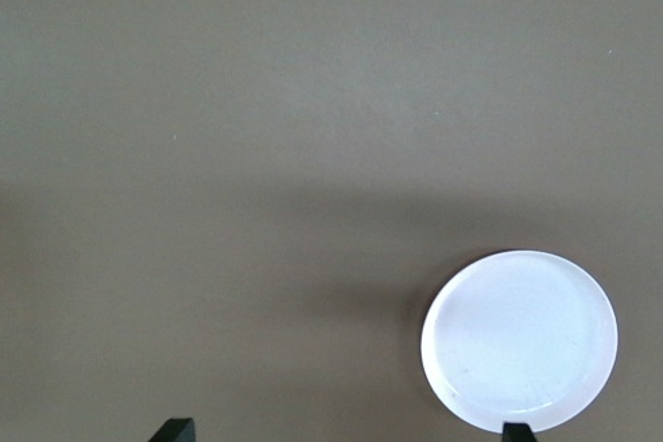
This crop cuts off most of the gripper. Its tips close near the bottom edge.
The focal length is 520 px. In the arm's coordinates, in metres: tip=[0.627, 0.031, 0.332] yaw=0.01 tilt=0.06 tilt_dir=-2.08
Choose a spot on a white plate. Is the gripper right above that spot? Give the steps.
White plate: at (520, 330)
Spot straight below the gripper: (383, 246)
Error right in the picture ≈ 0.132 m
Error up in the picture ≈ -0.084 m
Picture right, in the arm's axes = (cos(yaw), sin(yaw)) = (cos(0.01), sin(0.01)) = (1.000, 0.010)
Picture up, in the arm's axes = (-sin(yaw), cos(yaw)) = (-0.010, 1.000)
Move = error right × picture right + error up × picture up = 0.132 × (1.000, 0.010) + (-0.084) × (-0.010, 1.000) = (0.133, -0.083) m
Goal = tip + move = (0.627, 0.031) + (0.133, -0.083) = (0.760, -0.052) m
Distance to move = √(0.133² + (-0.083)²) = 0.157 m
Lined up (within 0.02 m)? 0.157 ≥ 0.02, so no
